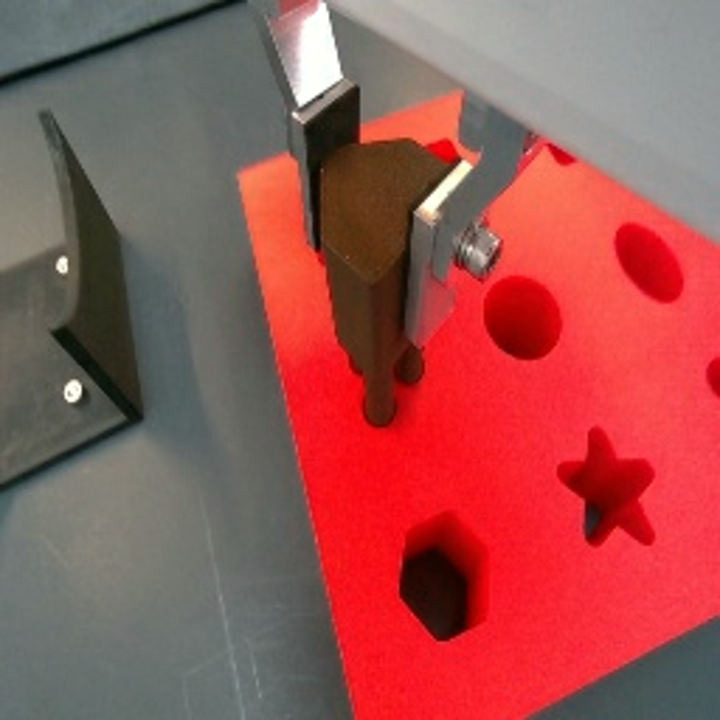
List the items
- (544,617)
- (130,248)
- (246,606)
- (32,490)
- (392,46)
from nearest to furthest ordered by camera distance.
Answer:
(544,617) < (246,606) < (32,490) < (130,248) < (392,46)

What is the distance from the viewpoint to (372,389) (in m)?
0.163

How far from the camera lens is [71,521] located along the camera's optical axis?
0.229 metres

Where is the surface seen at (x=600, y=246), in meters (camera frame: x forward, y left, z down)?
(0.216, -0.123, -0.042)

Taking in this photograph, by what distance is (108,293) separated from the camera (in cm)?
24.9

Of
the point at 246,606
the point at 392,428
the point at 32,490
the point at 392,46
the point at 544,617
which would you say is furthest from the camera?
the point at 392,46

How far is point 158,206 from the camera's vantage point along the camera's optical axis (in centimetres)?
31.2

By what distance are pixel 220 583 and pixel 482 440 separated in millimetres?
135

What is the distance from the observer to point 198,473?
0.236 m

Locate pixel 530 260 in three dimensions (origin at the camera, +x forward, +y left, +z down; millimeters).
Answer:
(215, -88, -37)

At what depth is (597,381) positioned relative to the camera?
0.620 feet

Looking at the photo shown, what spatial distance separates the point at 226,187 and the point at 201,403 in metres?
0.130

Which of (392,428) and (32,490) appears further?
(32,490)

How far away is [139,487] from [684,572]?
24.8 cm

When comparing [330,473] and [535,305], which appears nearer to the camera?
[330,473]

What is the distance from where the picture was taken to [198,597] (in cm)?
21.2

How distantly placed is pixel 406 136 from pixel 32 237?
0.871 feet

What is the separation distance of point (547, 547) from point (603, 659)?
31 mm

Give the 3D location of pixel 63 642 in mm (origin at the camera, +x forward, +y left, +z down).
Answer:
(207, 138, 101)

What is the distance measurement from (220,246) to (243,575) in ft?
0.533

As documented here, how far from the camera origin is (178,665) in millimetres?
201

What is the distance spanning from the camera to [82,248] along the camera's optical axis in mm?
229

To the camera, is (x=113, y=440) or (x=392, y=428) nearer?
(x=392, y=428)
